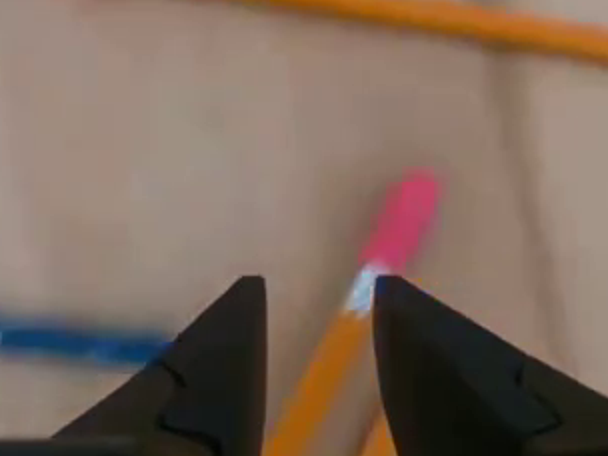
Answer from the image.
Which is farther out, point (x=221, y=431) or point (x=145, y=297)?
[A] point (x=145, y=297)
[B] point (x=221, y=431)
A
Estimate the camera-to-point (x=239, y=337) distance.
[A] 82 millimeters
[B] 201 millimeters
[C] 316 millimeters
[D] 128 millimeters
A
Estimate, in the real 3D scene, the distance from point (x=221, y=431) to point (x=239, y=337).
21 millimeters
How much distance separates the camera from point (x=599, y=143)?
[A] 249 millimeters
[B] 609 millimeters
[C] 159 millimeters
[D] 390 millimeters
C
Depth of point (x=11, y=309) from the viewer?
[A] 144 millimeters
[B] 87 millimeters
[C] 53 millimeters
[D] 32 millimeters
A
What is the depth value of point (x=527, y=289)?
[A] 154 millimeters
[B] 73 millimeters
A
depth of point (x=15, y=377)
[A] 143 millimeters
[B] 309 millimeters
A
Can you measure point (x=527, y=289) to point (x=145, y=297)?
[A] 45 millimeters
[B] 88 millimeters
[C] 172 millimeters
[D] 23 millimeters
B
